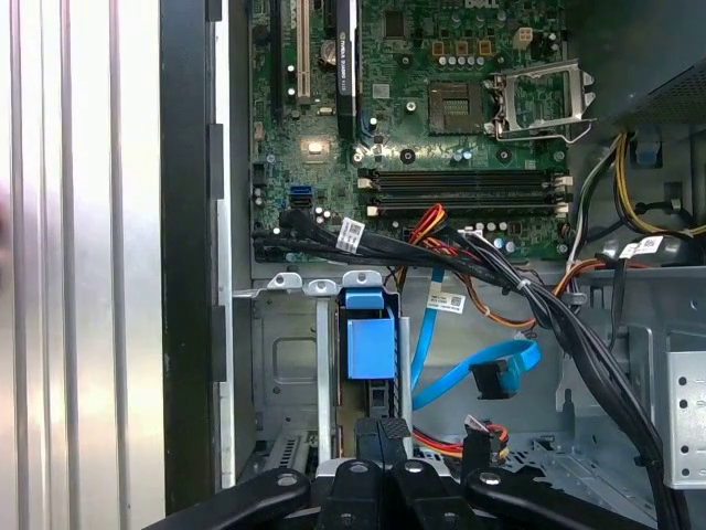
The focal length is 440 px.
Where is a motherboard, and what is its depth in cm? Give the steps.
Pixel: (376, 102)
Opposite edges: (252, 130), (542, 130)
Size in the image = 542 − 252 = 290 px
Real size ≈ 22.1 cm
Distance from the camera = focal length × real size ÷ size in the image = 440 × 22.1 ÷ 290 = 33.5 cm
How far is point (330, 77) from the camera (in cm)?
33.3
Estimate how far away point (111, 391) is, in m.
0.347
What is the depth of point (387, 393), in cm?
19.8
